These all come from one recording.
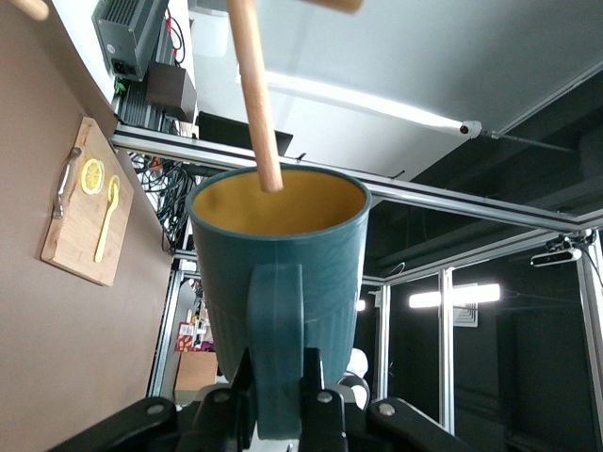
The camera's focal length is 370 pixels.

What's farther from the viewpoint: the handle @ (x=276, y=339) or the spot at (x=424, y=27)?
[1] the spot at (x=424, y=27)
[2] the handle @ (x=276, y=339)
1

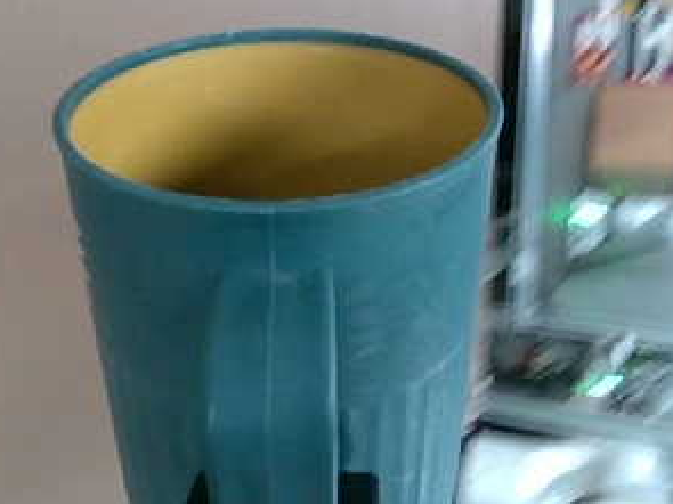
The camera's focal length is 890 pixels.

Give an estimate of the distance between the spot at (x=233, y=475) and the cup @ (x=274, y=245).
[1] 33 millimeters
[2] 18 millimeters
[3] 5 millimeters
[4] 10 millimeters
1

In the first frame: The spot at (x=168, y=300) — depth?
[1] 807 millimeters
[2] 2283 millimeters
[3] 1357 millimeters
2

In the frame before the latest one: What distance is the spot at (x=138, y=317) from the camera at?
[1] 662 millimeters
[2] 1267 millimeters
2

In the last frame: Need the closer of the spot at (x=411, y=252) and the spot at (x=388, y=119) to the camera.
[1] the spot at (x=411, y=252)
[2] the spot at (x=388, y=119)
1

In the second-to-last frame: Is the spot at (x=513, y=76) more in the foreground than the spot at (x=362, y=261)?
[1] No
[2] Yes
1

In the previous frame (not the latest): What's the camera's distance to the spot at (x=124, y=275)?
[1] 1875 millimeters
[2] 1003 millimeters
2

